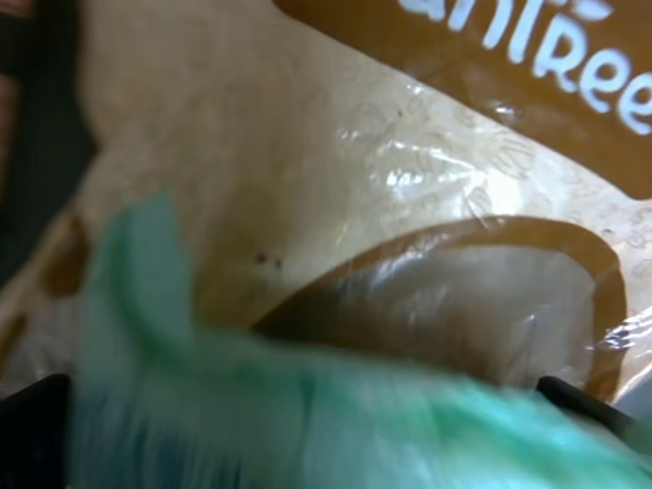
Prompt: Checking: how far is the spot at pixel (370, 196) from my camera right now?
Response: 73 millimeters

Prompt: Estimate how far from the lens the spot at pixel (587, 436) is.
Response: 78 millimeters

Prompt: Camera-to-spot at pixel (87, 410) range?
Response: 76 millimeters

Prompt: How much distance lies between the spot at pixel (44, 79) and the spot at pixel (587, 436), point to point?
Response: 117 millimeters

Prompt: Can you tell how far the spot at pixel (44, 79) is from the camera?
Response: 80 millimeters

Prompt: Give me the depth of the spot at pixel (557, 393).
Response: 87 millimeters

Prompt: what depth is the spot at pixel (366, 49) at
Response: 68 millimeters

Prompt: Check: the spot at pixel (577, 69) nearer than 50 millimeters to camera? (yes/no)
Response: no

